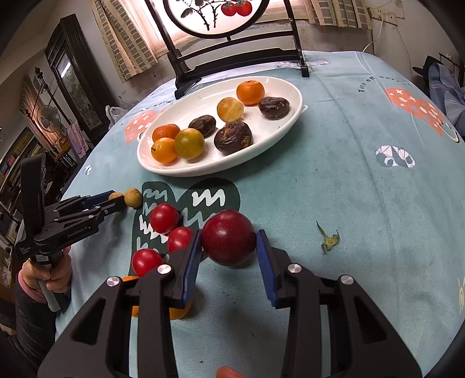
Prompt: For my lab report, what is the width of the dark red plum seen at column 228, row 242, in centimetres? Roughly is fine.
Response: Something like 4 cm.

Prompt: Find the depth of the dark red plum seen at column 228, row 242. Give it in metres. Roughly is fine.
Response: Approximately 0.11 m.

